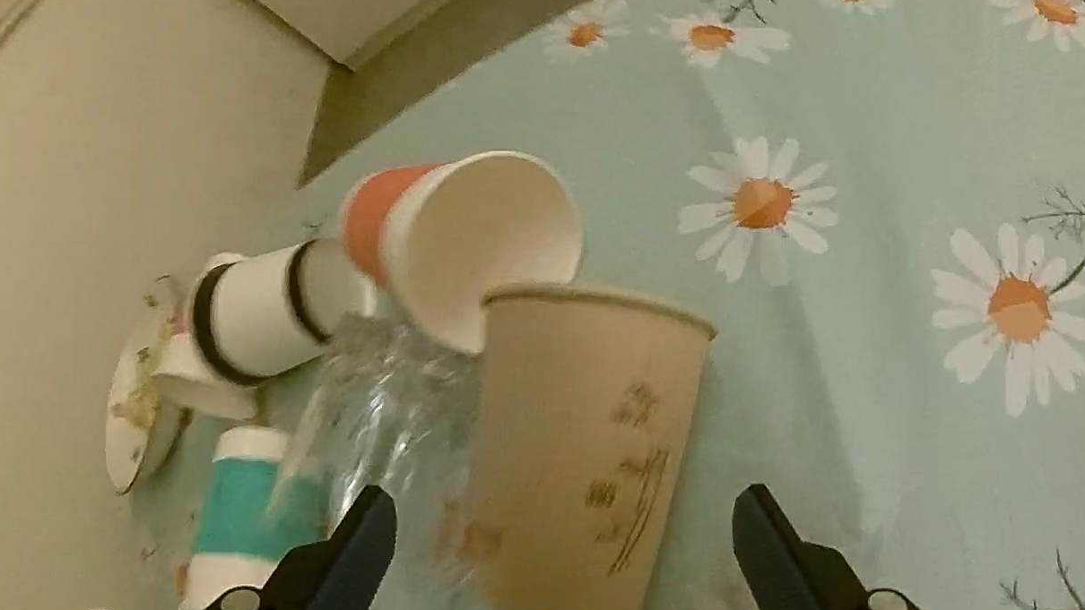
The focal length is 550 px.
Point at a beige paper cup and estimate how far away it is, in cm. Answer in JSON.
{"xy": [587, 373], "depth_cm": 12.9}
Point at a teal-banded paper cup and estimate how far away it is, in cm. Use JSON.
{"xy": [238, 546], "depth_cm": 19.4}
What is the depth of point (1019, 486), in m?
0.113
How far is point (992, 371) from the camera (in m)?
0.126
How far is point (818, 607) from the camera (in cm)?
7.3
